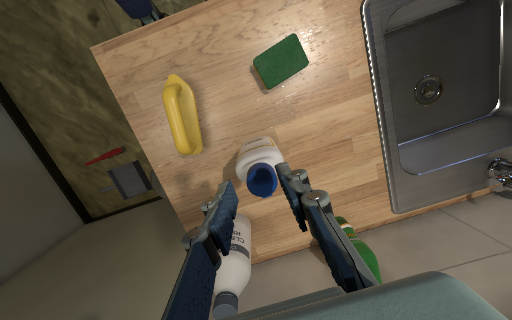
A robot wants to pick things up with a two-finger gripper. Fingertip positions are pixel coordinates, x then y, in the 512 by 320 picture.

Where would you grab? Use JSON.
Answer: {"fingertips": [[162, 125], [199, 114]]}

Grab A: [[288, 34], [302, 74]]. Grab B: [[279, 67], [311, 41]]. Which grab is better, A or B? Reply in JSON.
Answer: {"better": "A", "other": "finger_hits_object"}

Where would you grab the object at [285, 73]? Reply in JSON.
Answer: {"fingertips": [[268, 43], [289, 84]]}

